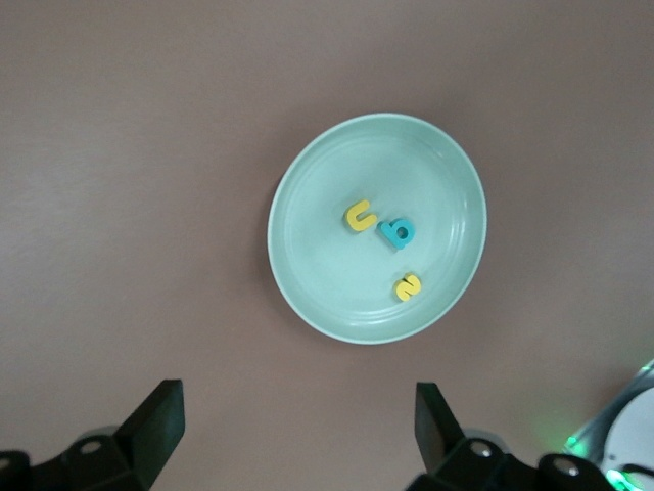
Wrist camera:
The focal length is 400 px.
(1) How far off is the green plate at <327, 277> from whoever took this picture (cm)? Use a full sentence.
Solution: Seen from the camera, the green plate at <327, 277> lies at a depth of 35.3 centimeters.
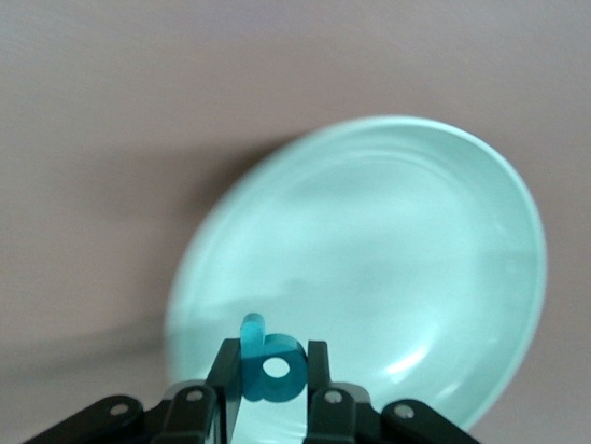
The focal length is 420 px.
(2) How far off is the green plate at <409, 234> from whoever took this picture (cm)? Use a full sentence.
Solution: Seen from the camera, the green plate at <409, 234> lies at a depth of 21.8 centimeters.
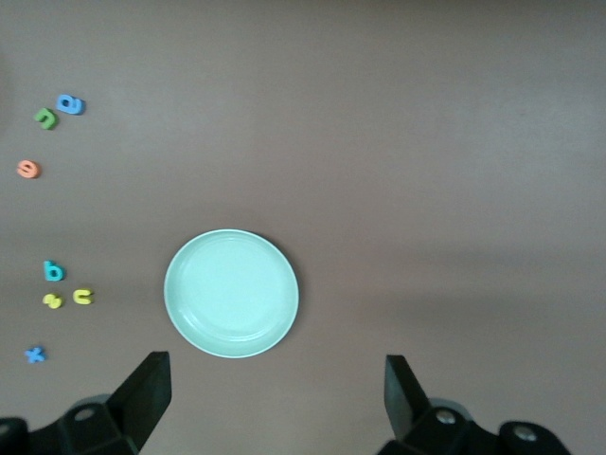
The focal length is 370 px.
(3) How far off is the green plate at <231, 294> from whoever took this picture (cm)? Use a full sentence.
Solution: Seen from the camera, the green plate at <231, 294> lies at a depth of 56.0 centimeters.
